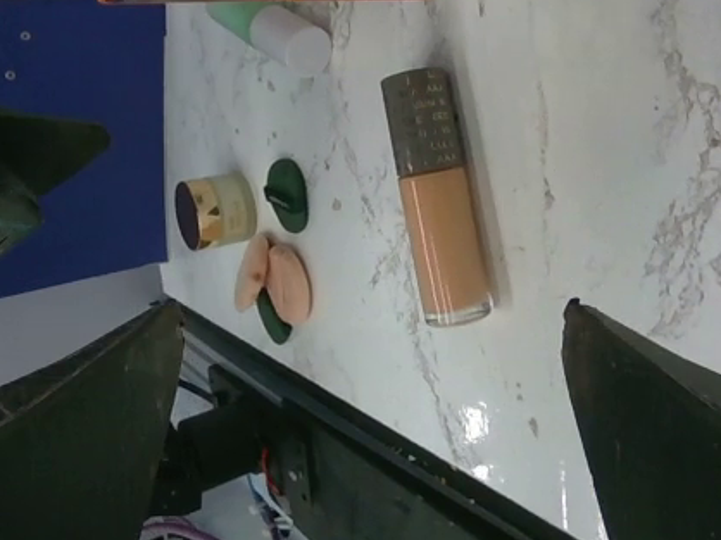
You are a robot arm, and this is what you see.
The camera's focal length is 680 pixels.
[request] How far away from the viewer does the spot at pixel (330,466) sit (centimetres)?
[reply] About 51 cm.
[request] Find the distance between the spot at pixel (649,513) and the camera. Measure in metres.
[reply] Roughly 0.10 m from the viewpoint.
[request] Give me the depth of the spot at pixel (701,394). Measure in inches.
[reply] That's 4 in.
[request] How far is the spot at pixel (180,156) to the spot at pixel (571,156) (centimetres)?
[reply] approx 46 cm
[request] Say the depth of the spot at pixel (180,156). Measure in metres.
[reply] It's 0.64 m away.
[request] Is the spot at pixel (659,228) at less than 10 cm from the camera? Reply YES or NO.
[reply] NO
